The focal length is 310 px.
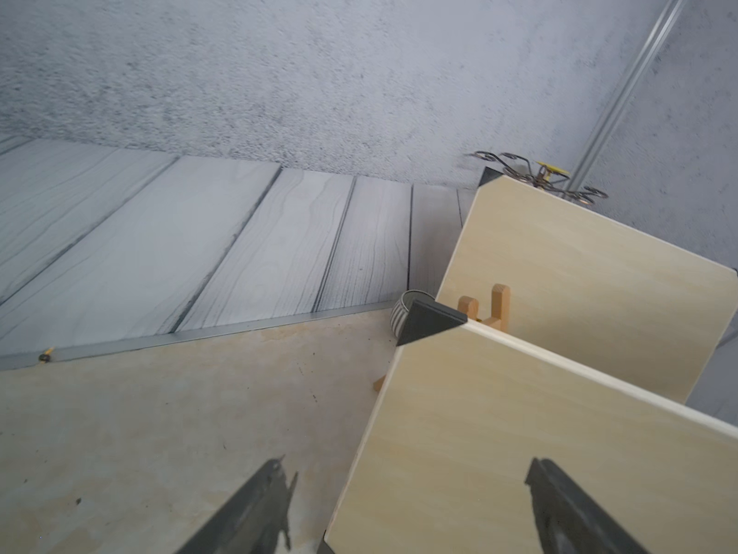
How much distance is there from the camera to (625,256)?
1.376 feet

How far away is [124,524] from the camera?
0.304 m

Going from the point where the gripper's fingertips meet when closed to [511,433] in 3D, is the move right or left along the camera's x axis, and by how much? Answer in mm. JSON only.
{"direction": "right", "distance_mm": 70}

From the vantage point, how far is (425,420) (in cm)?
17.5

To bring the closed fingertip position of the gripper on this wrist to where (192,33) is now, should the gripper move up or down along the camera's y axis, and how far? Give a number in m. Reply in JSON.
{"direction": "up", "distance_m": 0.282}

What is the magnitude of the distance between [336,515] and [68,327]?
0.404 metres

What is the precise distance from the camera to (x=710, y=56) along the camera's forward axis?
584 mm

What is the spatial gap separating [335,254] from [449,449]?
437mm

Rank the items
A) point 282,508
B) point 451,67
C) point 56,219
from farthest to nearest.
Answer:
point 451,67 > point 56,219 > point 282,508

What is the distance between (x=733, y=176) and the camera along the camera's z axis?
0.563 meters

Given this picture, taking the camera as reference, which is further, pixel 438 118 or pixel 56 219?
pixel 438 118

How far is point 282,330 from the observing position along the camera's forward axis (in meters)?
0.542

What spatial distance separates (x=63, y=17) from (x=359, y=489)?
17.09 inches

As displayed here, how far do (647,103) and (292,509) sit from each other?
1012 mm

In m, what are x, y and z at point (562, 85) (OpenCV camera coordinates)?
(0.407, -0.373, 0.625)

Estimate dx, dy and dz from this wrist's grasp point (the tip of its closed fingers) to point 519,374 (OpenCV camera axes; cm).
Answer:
(6.8, -0.8, 5.9)

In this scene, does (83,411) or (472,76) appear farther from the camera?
(472,76)

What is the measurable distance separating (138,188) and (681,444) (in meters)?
0.516

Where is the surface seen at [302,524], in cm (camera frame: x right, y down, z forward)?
(-7.1, 25.0, 33.0)

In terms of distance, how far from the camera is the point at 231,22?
0.352m

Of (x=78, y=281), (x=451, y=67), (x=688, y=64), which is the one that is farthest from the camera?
(x=688, y=64)

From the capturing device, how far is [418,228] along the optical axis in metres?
0.651

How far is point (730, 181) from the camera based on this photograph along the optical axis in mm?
566

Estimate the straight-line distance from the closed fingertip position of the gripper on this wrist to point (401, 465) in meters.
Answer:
0.114

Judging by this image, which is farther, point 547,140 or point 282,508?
point 547,140

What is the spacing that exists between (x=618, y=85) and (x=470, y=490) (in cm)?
92.0

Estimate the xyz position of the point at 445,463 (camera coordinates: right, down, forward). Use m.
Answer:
(0.047, 0.107, 0.180)
